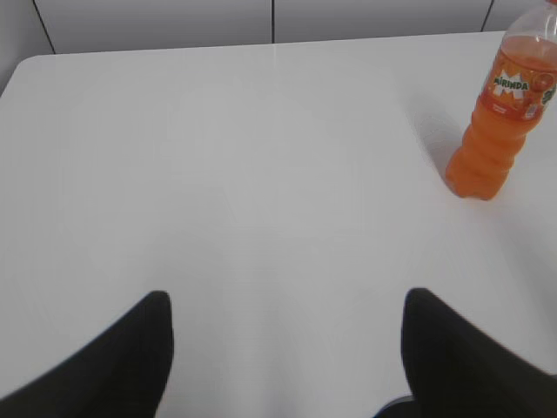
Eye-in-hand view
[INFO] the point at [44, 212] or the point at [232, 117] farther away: the point at [232, 117]
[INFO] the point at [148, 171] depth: 50.6 cm
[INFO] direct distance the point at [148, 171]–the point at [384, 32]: 51.7 cm
